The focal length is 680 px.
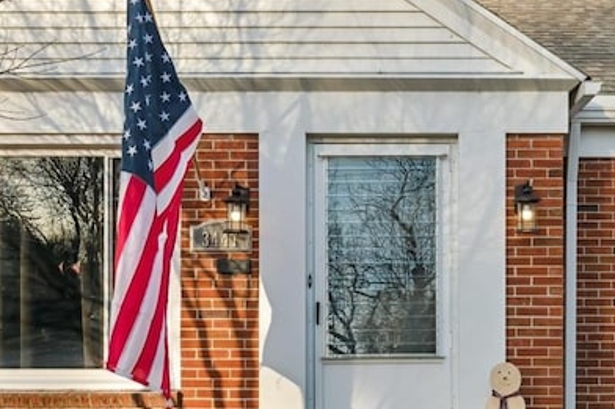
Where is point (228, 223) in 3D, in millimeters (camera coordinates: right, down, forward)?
(-563, 141, 4959)

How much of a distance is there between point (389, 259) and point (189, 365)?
1652mm

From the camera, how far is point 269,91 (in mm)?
5035

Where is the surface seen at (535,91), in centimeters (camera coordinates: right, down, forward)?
(166, -82, 486)

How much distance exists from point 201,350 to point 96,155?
164cm

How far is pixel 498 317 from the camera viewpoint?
4738 millimetres

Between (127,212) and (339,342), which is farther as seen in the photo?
(339,342)

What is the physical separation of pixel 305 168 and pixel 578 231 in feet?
7.49

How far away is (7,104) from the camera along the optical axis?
5208 millimetres

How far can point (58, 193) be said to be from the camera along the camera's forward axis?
5250mm

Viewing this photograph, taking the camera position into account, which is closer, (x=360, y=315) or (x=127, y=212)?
(x=127, y=212)

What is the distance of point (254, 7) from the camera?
5.11 m

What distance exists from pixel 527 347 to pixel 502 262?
0.64m

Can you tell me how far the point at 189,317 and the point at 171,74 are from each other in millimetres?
1709

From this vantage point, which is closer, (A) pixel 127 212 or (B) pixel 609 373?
(A) pixel 127 212

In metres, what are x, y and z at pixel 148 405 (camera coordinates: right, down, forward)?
(-1.14, 1.45, 4.93)

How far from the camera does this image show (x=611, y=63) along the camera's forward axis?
6.28m

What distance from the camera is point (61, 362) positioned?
5.15 m

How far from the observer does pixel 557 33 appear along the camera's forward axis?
7088 millimetres

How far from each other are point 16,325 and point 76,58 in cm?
200

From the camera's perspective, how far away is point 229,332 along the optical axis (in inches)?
193
